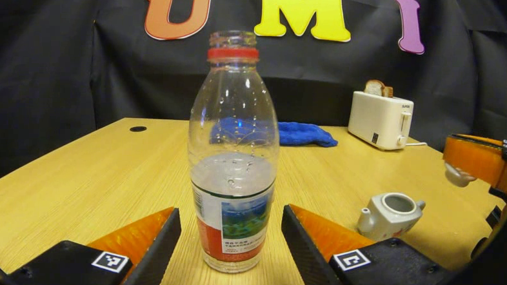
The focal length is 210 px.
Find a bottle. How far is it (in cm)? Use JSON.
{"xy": [233, 122], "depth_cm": 10.3}
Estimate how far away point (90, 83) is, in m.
0.679
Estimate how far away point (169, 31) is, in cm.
63.0
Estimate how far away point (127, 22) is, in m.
0.627
